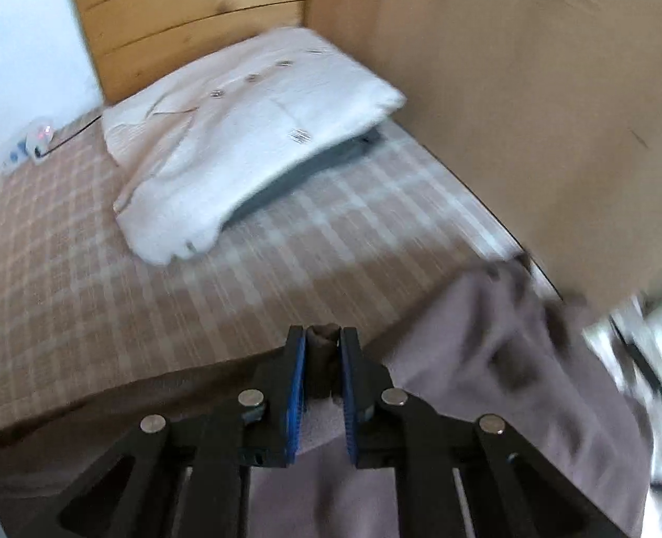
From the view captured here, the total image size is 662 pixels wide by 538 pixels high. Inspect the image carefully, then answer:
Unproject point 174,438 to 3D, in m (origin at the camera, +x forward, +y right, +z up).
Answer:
(0.063, -0.037, -0.041)

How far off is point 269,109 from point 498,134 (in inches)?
8.69

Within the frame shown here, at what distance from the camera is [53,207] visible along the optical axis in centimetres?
29.5

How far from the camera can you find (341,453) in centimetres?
18.6

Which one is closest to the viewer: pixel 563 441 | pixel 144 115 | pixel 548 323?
pixel 563 441

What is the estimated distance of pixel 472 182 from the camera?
312 mm

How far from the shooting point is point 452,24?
0.780 ft

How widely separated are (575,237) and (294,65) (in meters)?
0.328

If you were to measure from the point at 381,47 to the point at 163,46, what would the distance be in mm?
380

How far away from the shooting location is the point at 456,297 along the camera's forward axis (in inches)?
8.85

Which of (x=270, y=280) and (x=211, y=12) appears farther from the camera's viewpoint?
(x=211, y=12)

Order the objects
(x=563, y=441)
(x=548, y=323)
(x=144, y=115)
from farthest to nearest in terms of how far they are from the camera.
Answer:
(x=144, y=115) > (x=548, y=323) > (x=563, y=441)

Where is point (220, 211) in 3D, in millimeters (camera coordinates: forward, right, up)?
(262, -94, 48)

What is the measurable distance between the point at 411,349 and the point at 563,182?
19.3 centimetres

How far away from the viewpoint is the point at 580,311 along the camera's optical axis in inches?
9.05

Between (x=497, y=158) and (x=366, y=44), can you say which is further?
(x=366, y=44)

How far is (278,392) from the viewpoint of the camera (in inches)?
3.22

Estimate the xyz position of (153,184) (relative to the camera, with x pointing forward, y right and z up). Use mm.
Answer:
(248, -157, 73)

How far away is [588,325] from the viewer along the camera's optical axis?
0.747ft

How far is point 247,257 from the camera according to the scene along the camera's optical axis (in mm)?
277

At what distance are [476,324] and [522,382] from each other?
0.061m

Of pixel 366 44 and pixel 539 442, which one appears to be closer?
pixel 539 442

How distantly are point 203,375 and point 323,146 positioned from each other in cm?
22.4
